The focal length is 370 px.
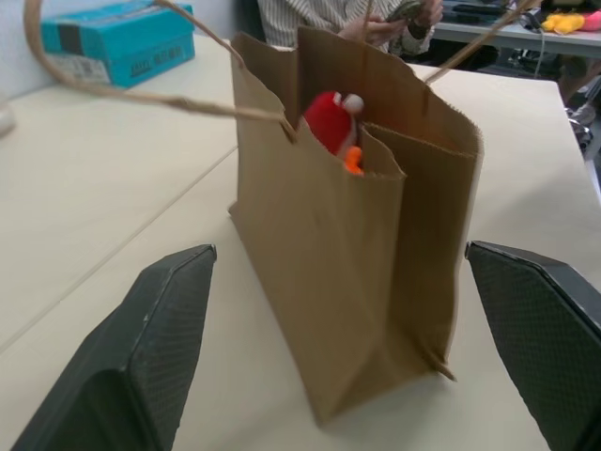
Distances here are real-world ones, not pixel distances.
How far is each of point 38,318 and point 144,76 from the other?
56.2 centimetres

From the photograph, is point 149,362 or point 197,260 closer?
point 149,362

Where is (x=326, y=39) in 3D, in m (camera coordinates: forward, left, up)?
(0.246, -0.019, 0.126)

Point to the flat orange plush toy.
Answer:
[353,162]

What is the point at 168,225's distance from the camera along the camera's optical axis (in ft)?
1.188

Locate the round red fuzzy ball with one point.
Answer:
(331, 120)

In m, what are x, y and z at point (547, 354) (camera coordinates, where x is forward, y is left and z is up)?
(0.070, -0.048, -0.024)

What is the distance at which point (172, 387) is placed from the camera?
6.8 cm

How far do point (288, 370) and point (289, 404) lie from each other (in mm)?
21

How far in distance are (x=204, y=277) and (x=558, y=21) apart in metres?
1.300

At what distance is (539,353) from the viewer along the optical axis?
0.238ft

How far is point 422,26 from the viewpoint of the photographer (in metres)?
0.925

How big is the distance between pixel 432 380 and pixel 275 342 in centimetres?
10.3

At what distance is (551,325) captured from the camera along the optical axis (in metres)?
0.068

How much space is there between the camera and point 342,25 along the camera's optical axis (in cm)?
97.9

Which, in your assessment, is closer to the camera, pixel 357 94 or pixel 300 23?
pixel 357 94

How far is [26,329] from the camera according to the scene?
0.270 meters

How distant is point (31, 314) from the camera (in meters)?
0.280
